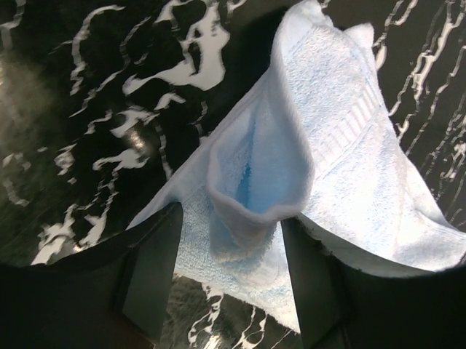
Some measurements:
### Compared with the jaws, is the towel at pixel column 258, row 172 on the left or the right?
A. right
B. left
A

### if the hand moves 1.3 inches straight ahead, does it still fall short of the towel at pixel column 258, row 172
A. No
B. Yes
A

